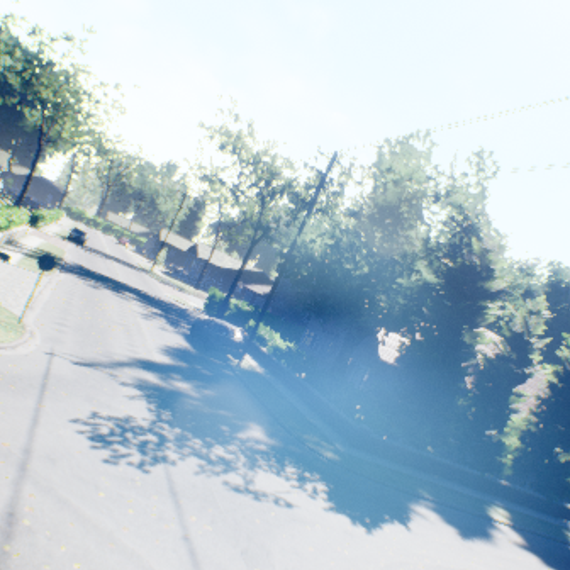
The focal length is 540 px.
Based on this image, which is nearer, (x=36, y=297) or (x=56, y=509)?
(x=56, y=509)

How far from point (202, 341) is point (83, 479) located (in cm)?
2047

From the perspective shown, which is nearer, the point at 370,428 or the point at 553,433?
the point at 370,428

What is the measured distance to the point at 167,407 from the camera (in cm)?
1563

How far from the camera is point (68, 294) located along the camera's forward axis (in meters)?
27.3

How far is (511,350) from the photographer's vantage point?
24.7 meters

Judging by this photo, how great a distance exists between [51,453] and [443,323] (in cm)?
1719

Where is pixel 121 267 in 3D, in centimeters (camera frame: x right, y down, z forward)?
(-1709, -169, 5867)

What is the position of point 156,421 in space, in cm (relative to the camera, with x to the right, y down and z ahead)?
(-326, 356, 1407)

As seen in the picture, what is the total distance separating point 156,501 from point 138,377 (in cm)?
830

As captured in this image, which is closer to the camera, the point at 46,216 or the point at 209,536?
the point at 209,536

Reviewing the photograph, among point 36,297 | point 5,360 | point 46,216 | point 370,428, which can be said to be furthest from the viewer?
point 46,216

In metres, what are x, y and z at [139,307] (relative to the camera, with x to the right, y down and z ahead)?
(-8.81, 1.52, 33.99)

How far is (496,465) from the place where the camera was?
23694 millimetres

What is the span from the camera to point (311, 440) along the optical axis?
18943 mm

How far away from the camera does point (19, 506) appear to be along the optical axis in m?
7.83

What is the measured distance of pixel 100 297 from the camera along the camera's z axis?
31.0m

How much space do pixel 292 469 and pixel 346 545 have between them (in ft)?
12.6

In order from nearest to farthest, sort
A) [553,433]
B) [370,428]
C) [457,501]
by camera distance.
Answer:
[457,501] → [370,428] → [553,433]

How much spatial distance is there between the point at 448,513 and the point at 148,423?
10690 millimetres

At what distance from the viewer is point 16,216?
129ft

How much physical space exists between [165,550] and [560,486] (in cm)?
2375

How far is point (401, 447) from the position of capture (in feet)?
70.9
